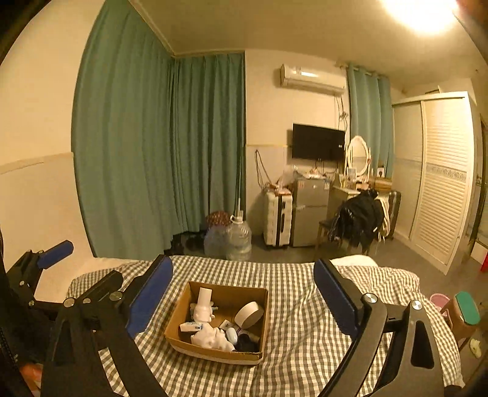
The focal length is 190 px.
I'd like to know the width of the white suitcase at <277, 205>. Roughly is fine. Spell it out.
twenty-eight centimetres

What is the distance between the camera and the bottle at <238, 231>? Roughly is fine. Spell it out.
one hundred seventy-five centimetres

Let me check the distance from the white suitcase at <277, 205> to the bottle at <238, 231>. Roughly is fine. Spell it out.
forty-eight centimetres

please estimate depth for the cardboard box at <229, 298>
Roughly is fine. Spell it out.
forty-six centimetres

